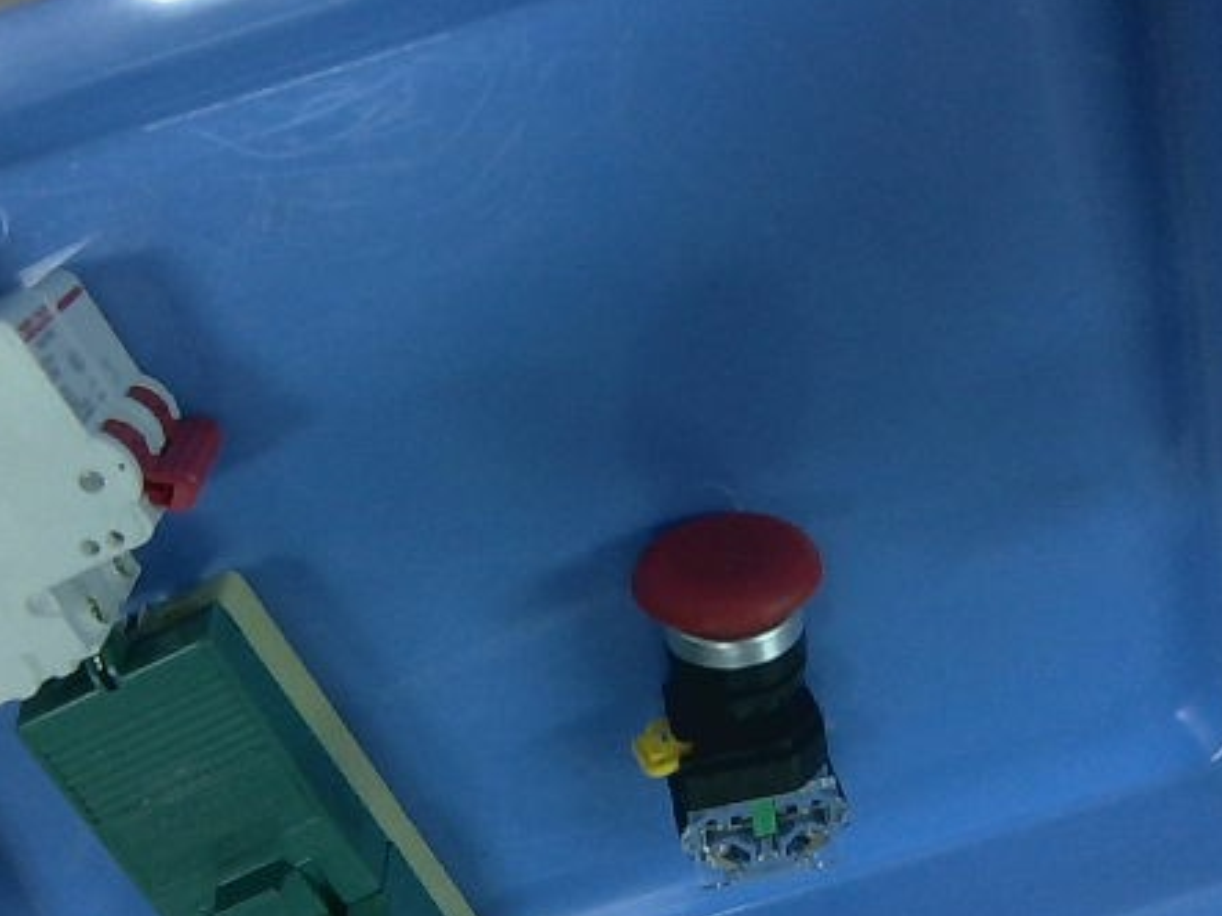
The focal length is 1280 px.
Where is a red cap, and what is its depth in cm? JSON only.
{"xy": [726, 575], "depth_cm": 23.7}
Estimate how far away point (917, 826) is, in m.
0.297
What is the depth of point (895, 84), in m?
0.217
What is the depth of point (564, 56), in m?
0.210
